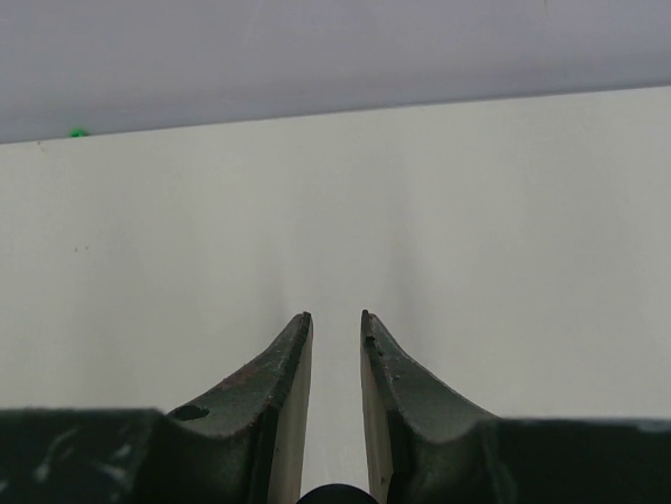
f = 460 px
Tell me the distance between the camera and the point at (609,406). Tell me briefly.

Depth: 0.237 m.

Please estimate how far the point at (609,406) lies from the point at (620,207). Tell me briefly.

Around 0.121 m, point to point.

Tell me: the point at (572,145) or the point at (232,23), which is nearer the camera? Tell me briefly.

The point at (232,23) is closer to the camera.

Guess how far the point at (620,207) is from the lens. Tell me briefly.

Depth: 0.278 m.

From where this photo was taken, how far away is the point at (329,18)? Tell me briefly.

The depth is 0.242 m.

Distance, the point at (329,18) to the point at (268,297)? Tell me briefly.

0.152 m

